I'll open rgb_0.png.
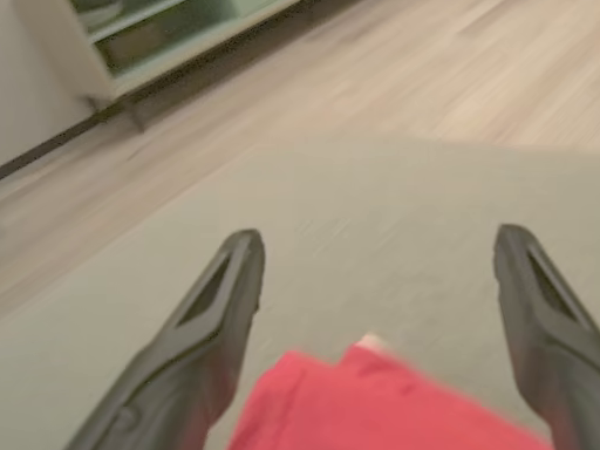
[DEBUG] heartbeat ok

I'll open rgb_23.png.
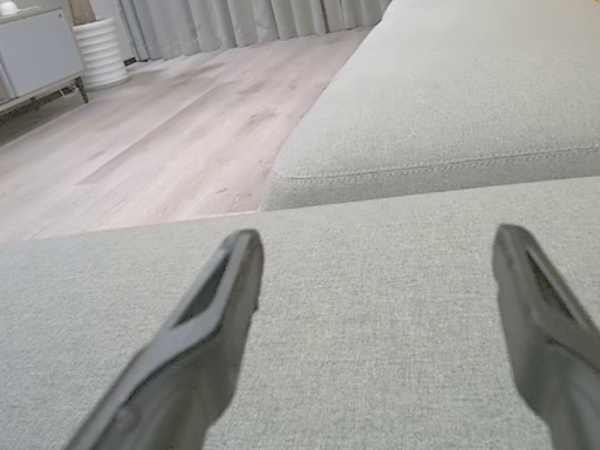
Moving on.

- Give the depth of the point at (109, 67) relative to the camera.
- 11.0 feet
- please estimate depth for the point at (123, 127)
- 8.1 feet
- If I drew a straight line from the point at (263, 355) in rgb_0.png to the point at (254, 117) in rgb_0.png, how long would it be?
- 4.9 feet
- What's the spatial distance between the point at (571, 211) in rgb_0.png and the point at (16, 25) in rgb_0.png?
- 6.9 feet
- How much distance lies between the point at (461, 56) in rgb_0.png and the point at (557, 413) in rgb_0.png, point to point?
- 5.3 feet
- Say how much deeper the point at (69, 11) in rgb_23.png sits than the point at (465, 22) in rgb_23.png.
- 7.6 feet
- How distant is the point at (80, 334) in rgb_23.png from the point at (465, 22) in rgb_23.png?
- 3.1 feet
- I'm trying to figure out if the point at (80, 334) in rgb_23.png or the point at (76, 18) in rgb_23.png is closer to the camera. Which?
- The point at (80, 334) in rgb_23.png
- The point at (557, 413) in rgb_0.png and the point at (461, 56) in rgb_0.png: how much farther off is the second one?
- 4.8 feet
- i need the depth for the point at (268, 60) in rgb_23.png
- 10.4 feet
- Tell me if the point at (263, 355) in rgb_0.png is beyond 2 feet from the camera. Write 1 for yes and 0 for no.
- 0
